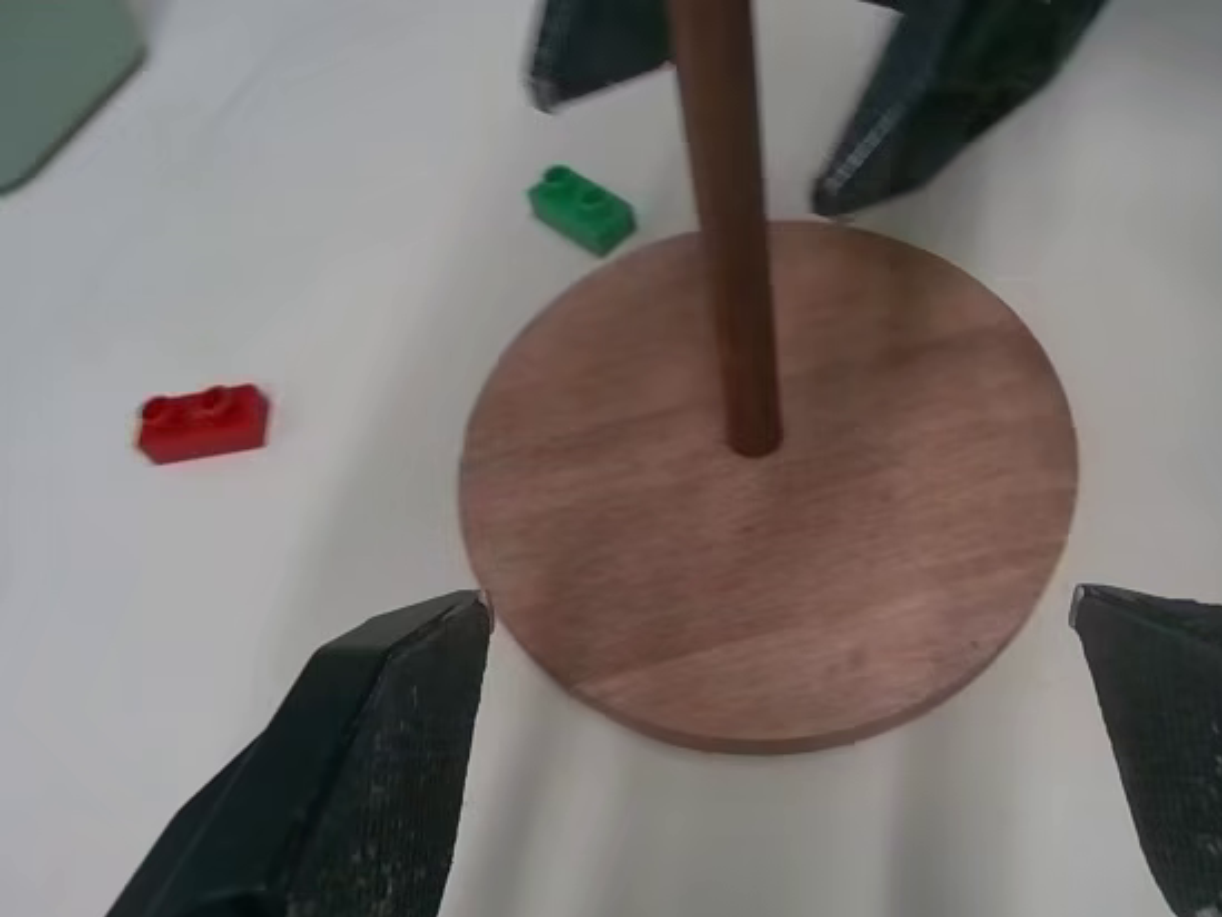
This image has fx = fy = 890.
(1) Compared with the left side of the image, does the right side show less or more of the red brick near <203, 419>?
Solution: less
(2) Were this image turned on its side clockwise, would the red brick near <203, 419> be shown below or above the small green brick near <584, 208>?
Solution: above
